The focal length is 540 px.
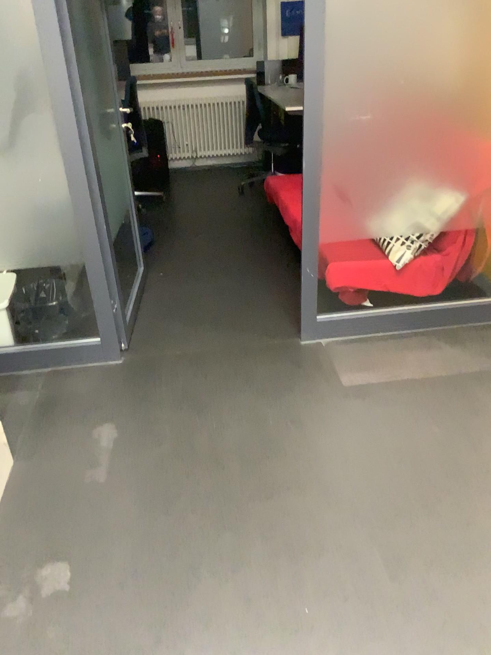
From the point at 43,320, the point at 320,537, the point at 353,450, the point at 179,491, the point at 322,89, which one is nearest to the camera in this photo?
the point at 320,537

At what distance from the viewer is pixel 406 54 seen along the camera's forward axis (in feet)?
7.07

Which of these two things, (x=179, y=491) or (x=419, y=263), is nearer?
(x=179, y=491)

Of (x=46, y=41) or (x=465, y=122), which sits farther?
(x=465, y=122)

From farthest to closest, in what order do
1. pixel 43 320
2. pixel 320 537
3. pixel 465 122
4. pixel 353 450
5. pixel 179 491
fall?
1. pixel 43 320
2. pixel 465 122
3. pixel 353 450
4. pixel 179 491
5. pixel 320 537

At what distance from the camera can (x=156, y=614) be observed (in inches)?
58.9

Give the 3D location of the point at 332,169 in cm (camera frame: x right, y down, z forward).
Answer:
(38, -65, 235)

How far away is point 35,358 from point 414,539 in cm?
183

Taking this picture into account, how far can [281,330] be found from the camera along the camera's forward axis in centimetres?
285

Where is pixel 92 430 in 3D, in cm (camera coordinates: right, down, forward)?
(-62, 44, 220)

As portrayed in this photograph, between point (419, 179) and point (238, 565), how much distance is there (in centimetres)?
176

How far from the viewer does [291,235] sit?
349 cm

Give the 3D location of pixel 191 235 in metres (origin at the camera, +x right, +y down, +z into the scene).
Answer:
(-0.41, -0.66, 4.22)

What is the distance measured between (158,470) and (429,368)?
1.30 m

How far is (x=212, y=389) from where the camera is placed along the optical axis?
2430 millimetres

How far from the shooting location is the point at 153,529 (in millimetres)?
1754

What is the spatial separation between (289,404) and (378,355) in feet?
1.85

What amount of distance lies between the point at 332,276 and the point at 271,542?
55.3 inches

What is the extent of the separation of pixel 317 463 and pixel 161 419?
68 centimetres

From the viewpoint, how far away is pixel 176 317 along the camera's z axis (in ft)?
9.92

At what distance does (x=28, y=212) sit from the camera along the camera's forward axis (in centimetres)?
226

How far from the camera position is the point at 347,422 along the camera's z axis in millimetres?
2178

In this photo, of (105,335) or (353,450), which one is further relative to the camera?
(105,335)
